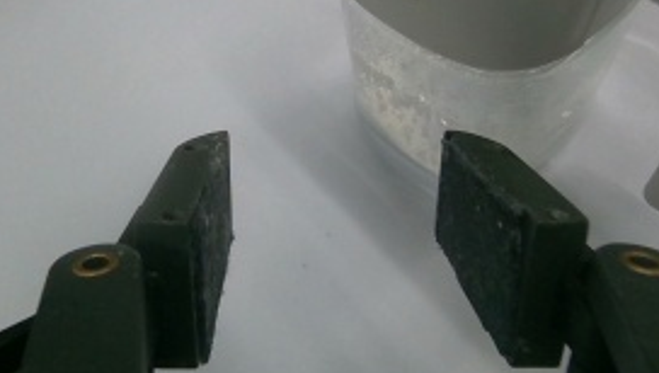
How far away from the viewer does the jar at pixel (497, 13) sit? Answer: The depth is 0.111 m.
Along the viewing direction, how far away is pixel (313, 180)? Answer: Estimated at 0.193 m.
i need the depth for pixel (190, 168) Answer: The camera is 0.087 m from pixel (190, 168).
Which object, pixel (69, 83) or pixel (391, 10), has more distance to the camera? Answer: Pixel (69, 83) is farther.
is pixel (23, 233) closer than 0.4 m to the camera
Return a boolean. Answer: True
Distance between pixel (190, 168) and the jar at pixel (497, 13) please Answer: Roughly 0.072 m in a straight line.
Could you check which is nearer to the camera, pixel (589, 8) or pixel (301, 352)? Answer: Closer: pixel (589, 8)
